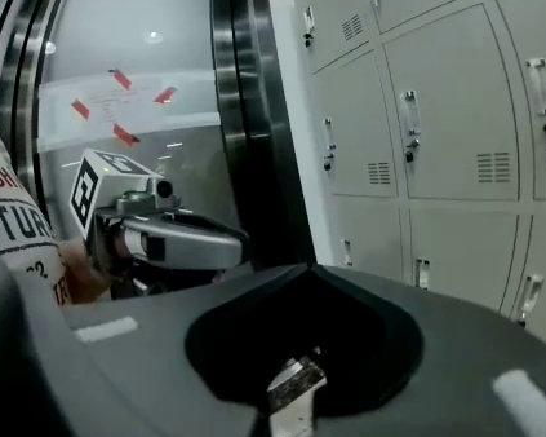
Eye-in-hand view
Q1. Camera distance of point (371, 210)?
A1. Depth: 55.9 centimeters.

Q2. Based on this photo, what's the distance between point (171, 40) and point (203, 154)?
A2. About 50.7 centimeters.

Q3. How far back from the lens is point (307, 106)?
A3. Maybe 64.4 centimeters.

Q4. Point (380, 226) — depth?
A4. Somewhere near 54.9 centimeters.

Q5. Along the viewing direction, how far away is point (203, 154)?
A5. Point (203, 154) sits about 73.6 centimeters away.

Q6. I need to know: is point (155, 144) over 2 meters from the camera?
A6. nope

